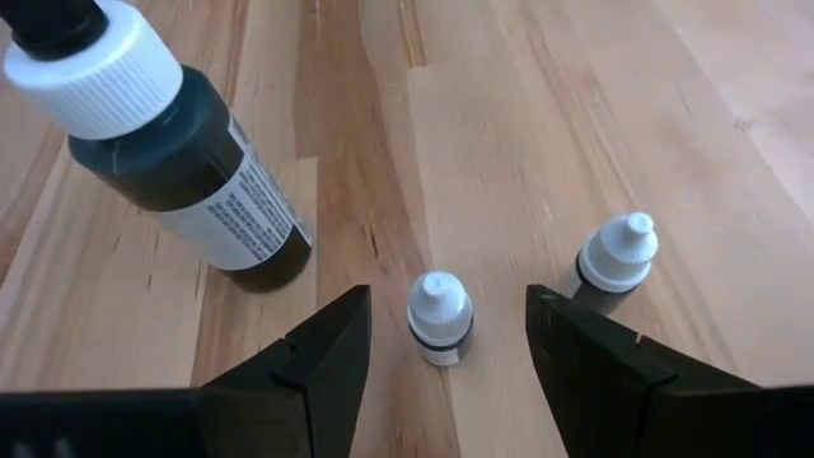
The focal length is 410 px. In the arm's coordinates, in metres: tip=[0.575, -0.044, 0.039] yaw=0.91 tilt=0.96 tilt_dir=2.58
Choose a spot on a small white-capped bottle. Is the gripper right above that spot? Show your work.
Small white-capped bottle: pixel (439, 309)
Going straight down, the gripper lands at: (453, 300)
Offset right in the picture ≈ -0.004 m
Offset up in the picture ≈ -0.007 m
Picture right, in the arm's axes = (cos(yaw), sin(yaw)) = (cos(0.91), sin(0.91)) = (0.614, 0.790)
Picture up, in the arm's axes = (-sin(yaw), cos(yaw)) = (-0.790, 0.614)
Move = offset right × picture right + offset up × picture up = -0.004 × (0.614, 0.790) + (-0.007) × (-0.790, 0.614) = (0.003, -0.007) m
Target = tip + move = (0.575, -0.044) + (0.003, -0.007) = (0.578, -0.051) m
Distance to move = √(0.003² + (-0.007)²) = 0.008 m
Lined up (within 0.02 m)? 0.008 < 0.02, so yes
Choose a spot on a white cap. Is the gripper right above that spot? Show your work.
White cap: pixel (106, 88)
Going straight down, the gripper lands at: (453, 300)
Offset right in the picture ≈ -0.061 m
Offset up in the picture ≈ 0.020 m
Picture right, in the arm's axes = (cos(yaw), sin(yaw)) = (cos(0.91), sin(0.91)) = (0.614, 0.790)
Picture up, in the arm's axes = (-sin(yaw), cos(yaw)) = (-0.790, 0.614)
Move = offset right × picture right + offset up × picture up = -0.061 × (0.614, 0.790) + 0.020 × (-0.790, 0.614) = (-0.053, -0.036) m
Target = tip + move = (0.575, -0.044) + (-0.053, -0.036) = (0.522, -0.080) m
Distance to move = √((-0.053)² + (-0.036)²) = 0.064 m
Lined up (within 0.02 m)? 0.064 ≥ 0.02, so no
